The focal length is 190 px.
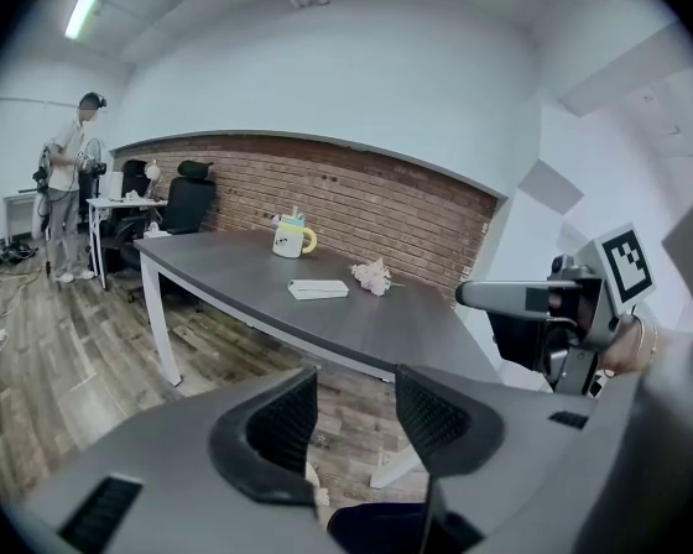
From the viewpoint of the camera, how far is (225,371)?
924mm

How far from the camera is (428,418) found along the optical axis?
0.200ft

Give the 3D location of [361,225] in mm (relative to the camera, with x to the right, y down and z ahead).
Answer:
(100, -336, 1189)

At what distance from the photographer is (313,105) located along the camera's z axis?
36.67 inches

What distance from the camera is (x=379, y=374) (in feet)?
1.127

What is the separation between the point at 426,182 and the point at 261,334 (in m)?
1.564

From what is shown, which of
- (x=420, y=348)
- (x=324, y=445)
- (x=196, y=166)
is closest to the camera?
(x=420, y=348)

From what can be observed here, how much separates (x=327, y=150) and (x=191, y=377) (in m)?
1.615

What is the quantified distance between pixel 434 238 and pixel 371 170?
595 mm

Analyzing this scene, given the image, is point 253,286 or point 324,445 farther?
point 324,445

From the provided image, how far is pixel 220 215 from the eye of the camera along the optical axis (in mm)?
1379

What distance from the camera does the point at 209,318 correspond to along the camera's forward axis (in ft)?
4.177

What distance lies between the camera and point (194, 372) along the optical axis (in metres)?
0.829

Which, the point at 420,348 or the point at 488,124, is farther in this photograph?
the point at 488,124

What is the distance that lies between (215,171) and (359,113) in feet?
4.142

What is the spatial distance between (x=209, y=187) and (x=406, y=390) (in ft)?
5.750

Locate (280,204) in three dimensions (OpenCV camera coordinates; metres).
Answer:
(-0.478, -0.521, 1.261)

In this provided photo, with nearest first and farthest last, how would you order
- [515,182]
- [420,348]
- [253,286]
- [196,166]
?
[420,348] → [253,286] → [515,182] → [196,166]

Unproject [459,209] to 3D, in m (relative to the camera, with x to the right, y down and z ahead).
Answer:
(0.717, -0.433, 1.038)

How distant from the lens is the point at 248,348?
3.790ft

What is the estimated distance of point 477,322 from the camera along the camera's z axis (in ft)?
3.222

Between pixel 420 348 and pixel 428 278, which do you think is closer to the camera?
pixel 420 348

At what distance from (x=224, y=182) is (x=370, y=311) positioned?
5.271ft
